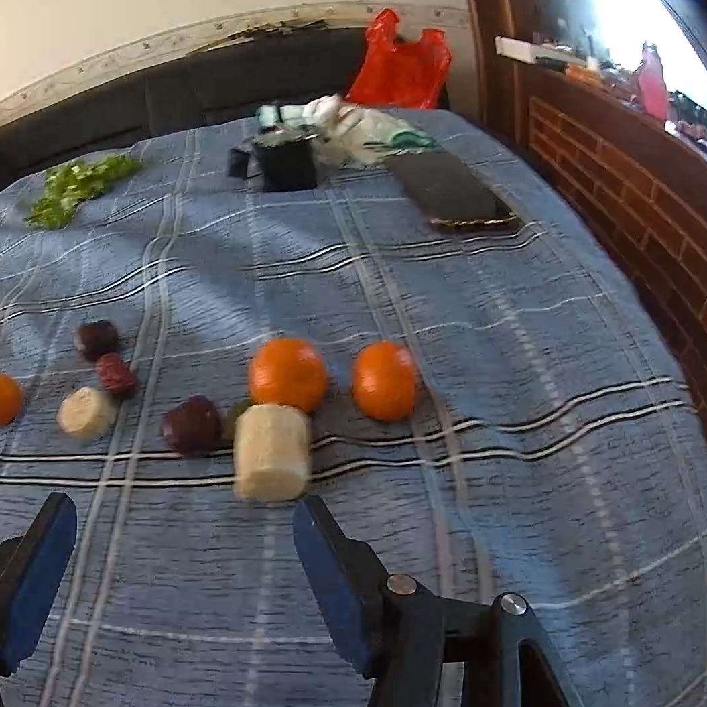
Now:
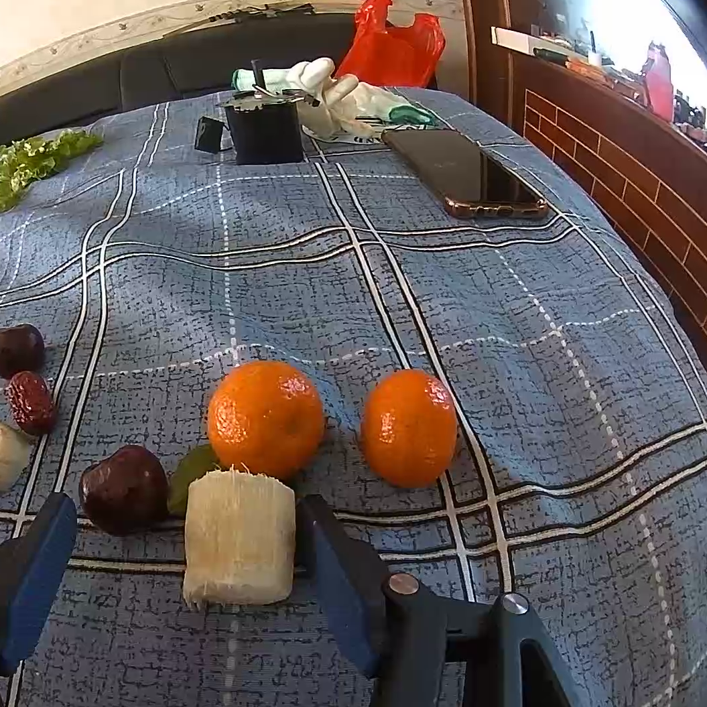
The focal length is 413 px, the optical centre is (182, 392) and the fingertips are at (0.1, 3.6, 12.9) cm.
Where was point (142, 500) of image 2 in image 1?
[204, 435]
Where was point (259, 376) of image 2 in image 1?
[282, 347]
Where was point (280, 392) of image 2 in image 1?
[297, 357]
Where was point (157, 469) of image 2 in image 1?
[214, 413]
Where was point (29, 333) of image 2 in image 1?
[108, 327]
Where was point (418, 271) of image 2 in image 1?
[402, 276]
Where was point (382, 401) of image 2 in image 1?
[365, 364]
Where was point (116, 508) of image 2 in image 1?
[187, 441]
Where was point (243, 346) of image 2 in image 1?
[272, 332]
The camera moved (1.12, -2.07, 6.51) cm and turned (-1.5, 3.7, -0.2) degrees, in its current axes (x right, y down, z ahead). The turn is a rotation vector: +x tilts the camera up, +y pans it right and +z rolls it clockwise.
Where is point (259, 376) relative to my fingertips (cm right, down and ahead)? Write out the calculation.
In image 1: (282, 347)
Lens distortion: small
Without the rotation = (282, 347) rotated by (1.5, -3.7, 0.2) degrees = (255, 337)
Shift in y = 337 - 376 = -39 px
Pixels from centre = 337 - 392 = -55 px
Depth = (focal length · move down - pixels from centre · move ahead) / shift = (413 · (-2.07) - (-55) · 6.51) / (-39) = (-854.91 - (-358.05)) / (-39) = -496.86 / (-39) = 12.7 cm
Right of the camera = (x - centre x) · depth / focal length = (259 - 182) · 12.7 / 413 = 2.4 cm
Down from the camera = (y - centre y) · depth / focal length = (376 - 392) · 12.7 / 413 = -0.5 cm
Offset = (right, down, depth) - fingertips = (2.4, -0.5, 12.7) - (0.1, 3.6, 12.9) = (2.3, -4.1, -0.2) cm
Would closing now pinch that exact spot? no
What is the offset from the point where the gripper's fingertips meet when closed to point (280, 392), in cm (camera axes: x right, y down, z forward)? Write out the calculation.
In image 1: (297, 357)
Lens distortion: small
Without the rotation = (297, 357) rotated by (1.5, -3.7, 0.2) degrees = (269, 347)
Shift in y = 347 - 392 = -45 px
Pixels from centre = 347 - 392 = -45 px
Depth = (focal length · move down - pixels from centre · move ahead) / shift = (413 · (-2.07) - (-45) · 6.51) / (-45) = (-854.91 - (-292.95)) / (-45) = -561.96 / (-45) = 12.5 cm
Right of the camera = (x - centre x) · depth / focal length = (280 - 182) · 12.5 / 413 = 3.0 cm
Down from the camera = (y - centre y) · depth / focal length = (392 - 392) · 12.5 / 413 = 0.0 cm
Offset = (right, down, depth) - fingertips = (3.0, 0.0, 12.5) - (0.1, 3.6, 12.9) = (2.9, -3.6, -0.4) cm
Would closing now pinch that exact spot? no
